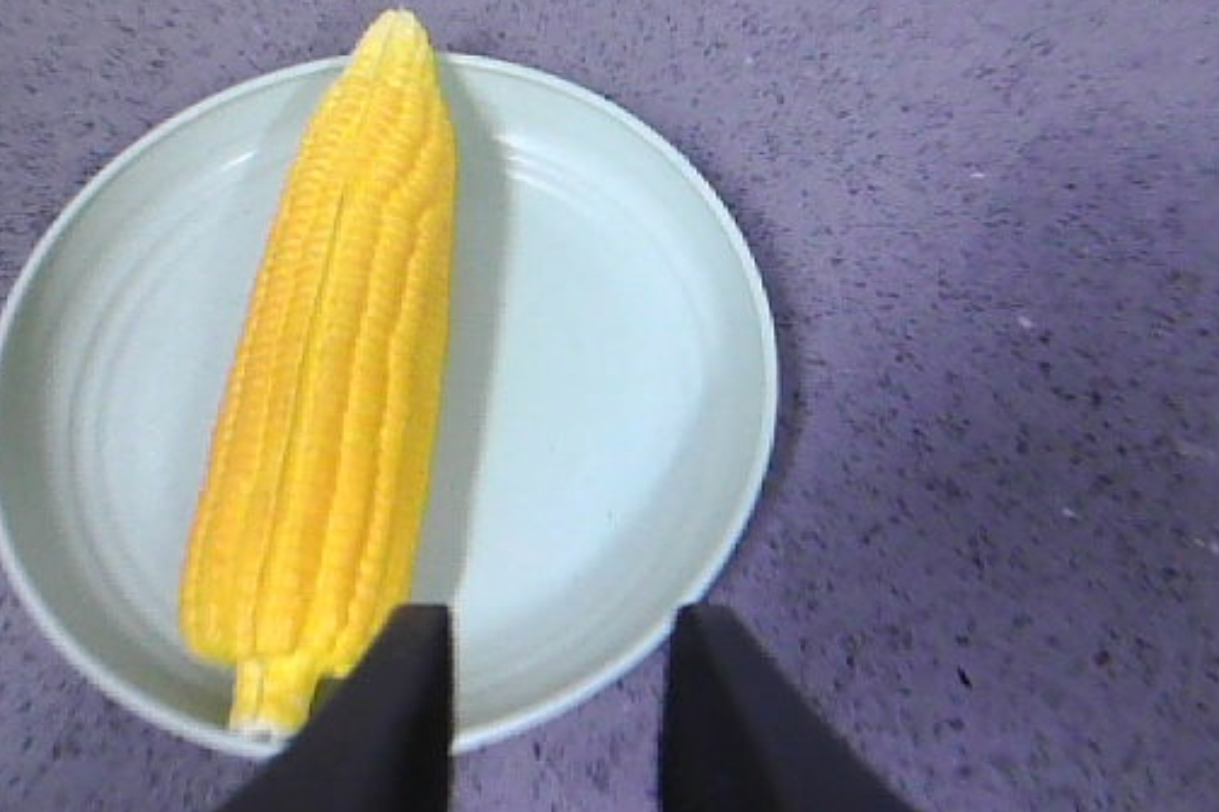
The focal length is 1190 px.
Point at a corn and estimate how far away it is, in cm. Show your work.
Position in the image: (305, 530)
Edge pixels: (237, 355), (440, 391)
Apparent size = √((440 − 237)² + (391 − 355)²) = 206 px
Actual size ≈ 4.8 cm
Distance = focal length × actual size / apparent size = 1190 × 4.8 / 206 = 27.7 cm
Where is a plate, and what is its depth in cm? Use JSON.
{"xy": [605, 431], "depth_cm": 30.9}
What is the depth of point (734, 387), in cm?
30.2
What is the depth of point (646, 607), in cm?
27.5
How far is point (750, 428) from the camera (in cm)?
29.3
